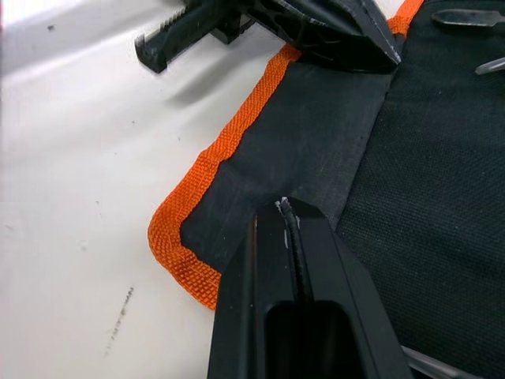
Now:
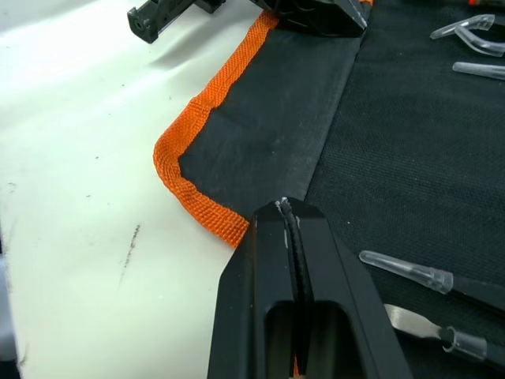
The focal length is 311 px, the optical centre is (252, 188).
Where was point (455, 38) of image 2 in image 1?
[504, 74]
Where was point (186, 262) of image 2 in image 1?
[178, 339]
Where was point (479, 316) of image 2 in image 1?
on the gripper
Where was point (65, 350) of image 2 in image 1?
out of view
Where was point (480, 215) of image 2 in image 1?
out of view
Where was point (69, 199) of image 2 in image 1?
[66, 250]
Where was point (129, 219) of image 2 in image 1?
[122, 279]
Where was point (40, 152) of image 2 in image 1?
[45, 196]
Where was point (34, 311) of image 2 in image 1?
out of view
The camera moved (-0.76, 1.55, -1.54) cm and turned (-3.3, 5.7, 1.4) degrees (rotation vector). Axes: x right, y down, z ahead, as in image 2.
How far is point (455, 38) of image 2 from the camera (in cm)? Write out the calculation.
Same point in image 1: (504, 74)
Lens distortion: small
Without the rotation = (504, 74) rotated by (3.3, -5.7, -1.4) degrees = (458, 57)
Parallax in y = 57 − 38 = 19 px
Pixels from centre = 57 − 188 = -131 px
Depth = (focal length × move down − pixels from centre × move ahead) / parallax = (311 × 1.55 − (-131) × (-1.54)) / 19 = (482.05 − 201.74) / 19 = 280.31 / 19 = 14.8 cm
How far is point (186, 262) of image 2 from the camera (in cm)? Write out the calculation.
Same point in image 1: (178, 339)
Lens distortion: small
Without the rotation = (178, 339) rotated by (3.3, -5.7, -1.4) degrees = (150, 323)
Parallax in y = 323 − 262 = 61 px
Pixels from centre = 323 − 188 = 135 px
Depth = (focal length × move down − pixels from centre × move ahead) / parallax = (311 × 1.55 − 135 × (-1.54)) / 61 = (482.05 − (-207.9)) / 61 = 689.95 / 61 = 11.3 cm
